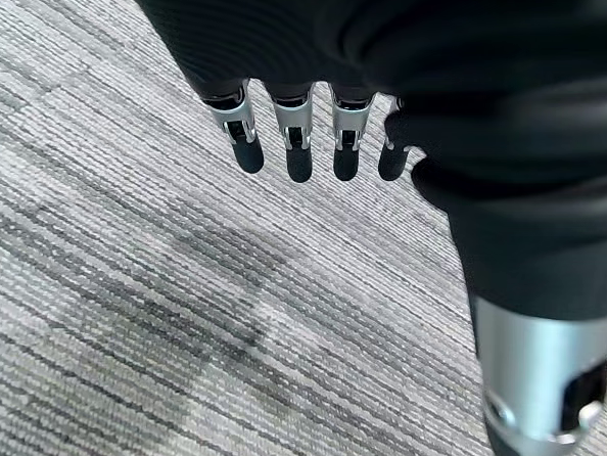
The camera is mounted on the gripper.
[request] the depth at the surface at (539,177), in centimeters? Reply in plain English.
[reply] The range from the camera to the surface at (539,177) is 5.0cm.
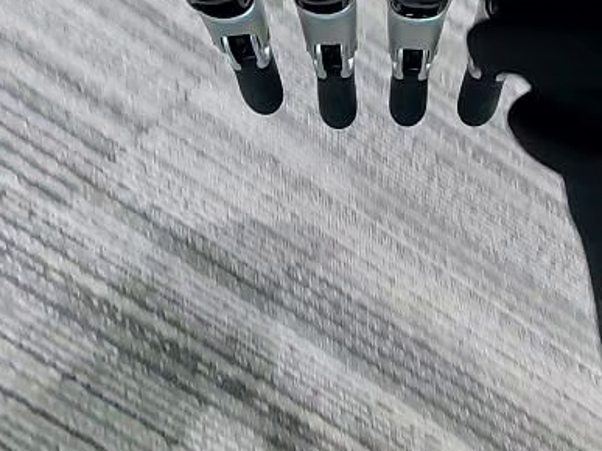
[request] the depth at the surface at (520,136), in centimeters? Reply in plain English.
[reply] The range from the camera to the surface at (520,136) is 6.6cm.
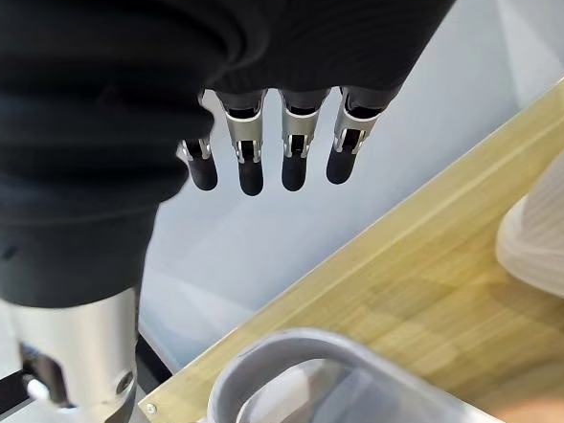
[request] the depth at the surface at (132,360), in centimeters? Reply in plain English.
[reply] The range from the camera to the surface at (132,360) is 8.8cm.
